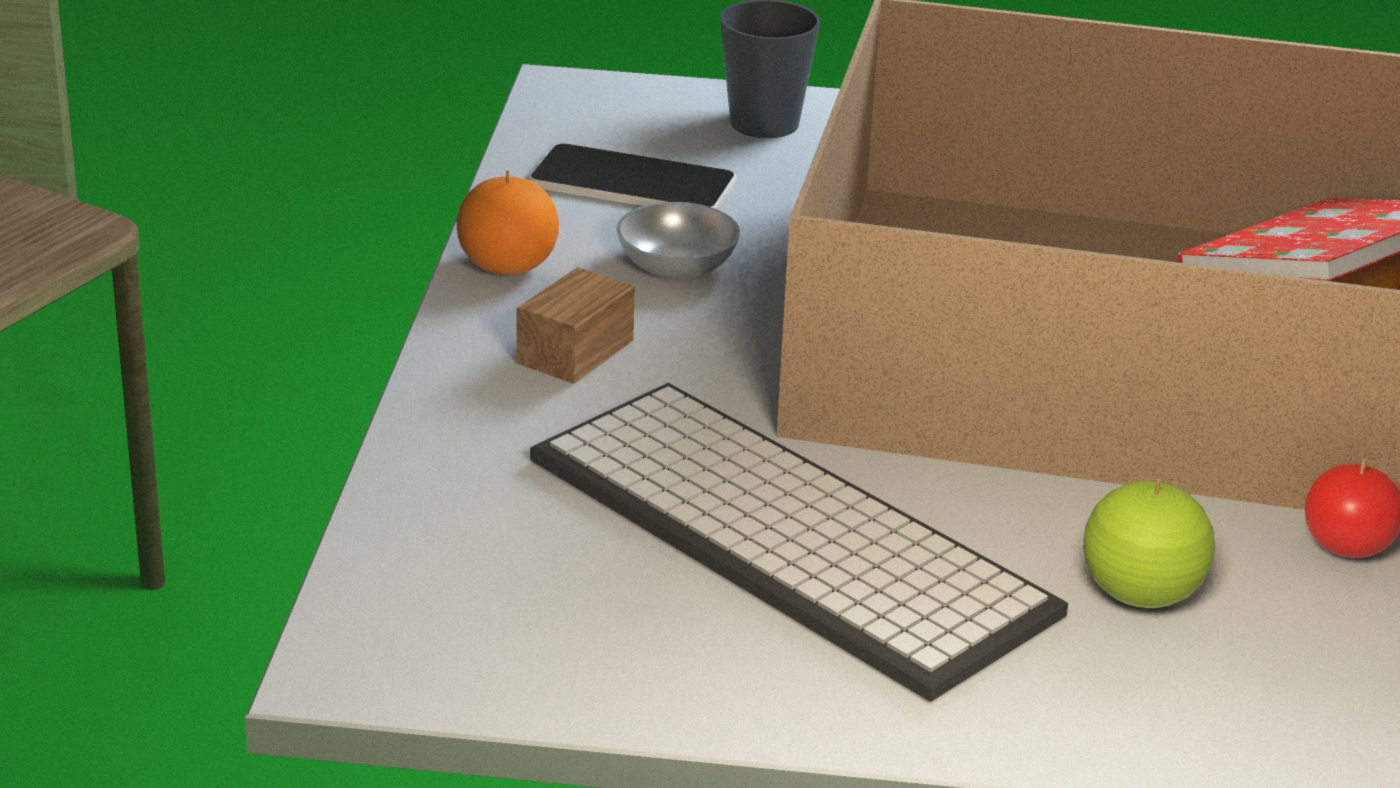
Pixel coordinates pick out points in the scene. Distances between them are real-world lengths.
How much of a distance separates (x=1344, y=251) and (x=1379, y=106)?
0.830 ft

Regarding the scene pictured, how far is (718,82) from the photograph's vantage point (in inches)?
89.93

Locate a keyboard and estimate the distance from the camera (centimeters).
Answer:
(802, 539), 163.2 centimeters

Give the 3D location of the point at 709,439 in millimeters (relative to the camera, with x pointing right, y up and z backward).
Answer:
(6, -31, -1732)

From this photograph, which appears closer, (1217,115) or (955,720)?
(955,720)

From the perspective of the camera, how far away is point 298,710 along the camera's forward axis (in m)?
1.491

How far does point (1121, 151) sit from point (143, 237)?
2.006 m

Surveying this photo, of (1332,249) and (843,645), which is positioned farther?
(1332,249)

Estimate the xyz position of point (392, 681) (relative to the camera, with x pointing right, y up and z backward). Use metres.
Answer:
(-0.183, -0.171, -1.518)

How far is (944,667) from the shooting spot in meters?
1.526

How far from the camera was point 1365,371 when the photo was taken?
1.655 m

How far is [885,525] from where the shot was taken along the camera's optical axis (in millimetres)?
1651

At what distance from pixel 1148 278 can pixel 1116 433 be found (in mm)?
119

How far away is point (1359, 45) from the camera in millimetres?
4470

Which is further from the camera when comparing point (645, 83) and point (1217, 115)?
point (645, 83)

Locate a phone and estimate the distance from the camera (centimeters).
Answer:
[630,177], 209.4 centimeters

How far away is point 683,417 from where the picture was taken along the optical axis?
1.759 meters

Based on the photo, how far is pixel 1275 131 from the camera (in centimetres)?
200.5

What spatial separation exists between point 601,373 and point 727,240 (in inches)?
7.92
